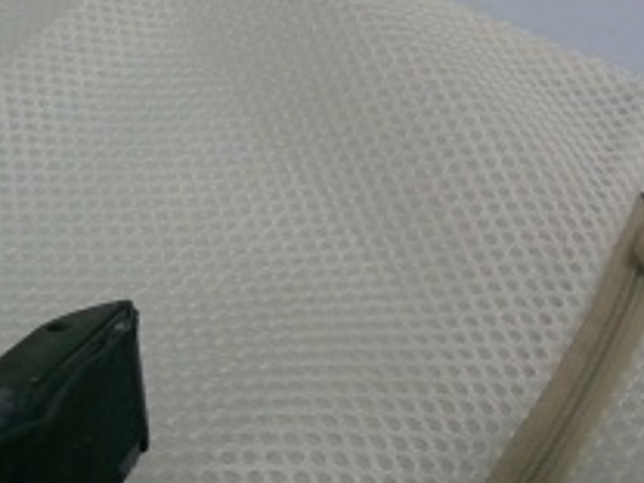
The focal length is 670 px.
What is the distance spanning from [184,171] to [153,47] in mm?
45

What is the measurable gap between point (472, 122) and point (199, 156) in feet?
0.230

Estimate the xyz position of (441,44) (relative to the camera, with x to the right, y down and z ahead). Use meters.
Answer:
(0.033, -0.054, 0.189)

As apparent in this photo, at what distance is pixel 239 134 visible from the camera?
178 millimetres

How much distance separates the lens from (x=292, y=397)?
13.8 cm

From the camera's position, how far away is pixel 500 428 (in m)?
0.133

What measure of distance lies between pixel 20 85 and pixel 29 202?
0.125 feet

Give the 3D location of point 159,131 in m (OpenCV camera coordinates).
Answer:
(-0.041, -0.028, 0.180)

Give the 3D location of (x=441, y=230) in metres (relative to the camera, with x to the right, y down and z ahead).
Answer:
(0.029, -0.002, 0.159)

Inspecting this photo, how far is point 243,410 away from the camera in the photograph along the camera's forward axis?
0.137 m

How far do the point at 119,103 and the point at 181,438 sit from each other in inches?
3.72

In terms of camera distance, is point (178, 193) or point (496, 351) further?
point (178, 193)

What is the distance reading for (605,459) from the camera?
0.130 metres

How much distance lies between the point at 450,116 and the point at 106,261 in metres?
0.092

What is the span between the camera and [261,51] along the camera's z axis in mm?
193

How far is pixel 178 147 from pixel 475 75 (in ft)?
0.264

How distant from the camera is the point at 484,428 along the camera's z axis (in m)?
0.133

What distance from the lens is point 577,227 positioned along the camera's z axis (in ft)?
0.519

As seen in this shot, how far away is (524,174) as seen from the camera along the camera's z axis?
165 mm

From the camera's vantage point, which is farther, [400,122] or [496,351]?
[400,122]
